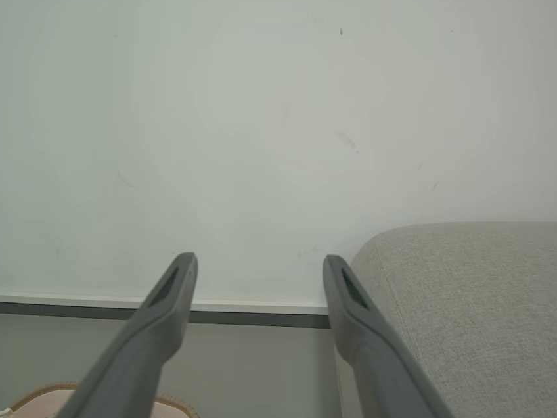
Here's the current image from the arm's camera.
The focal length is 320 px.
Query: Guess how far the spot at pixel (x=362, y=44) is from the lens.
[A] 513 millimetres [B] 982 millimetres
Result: A
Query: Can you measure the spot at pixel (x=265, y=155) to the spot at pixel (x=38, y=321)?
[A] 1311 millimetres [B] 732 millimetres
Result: B
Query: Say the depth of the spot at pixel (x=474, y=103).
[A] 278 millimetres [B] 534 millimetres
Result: B
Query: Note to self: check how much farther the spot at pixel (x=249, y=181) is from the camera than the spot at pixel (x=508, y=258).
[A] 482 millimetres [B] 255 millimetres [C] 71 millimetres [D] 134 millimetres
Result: B
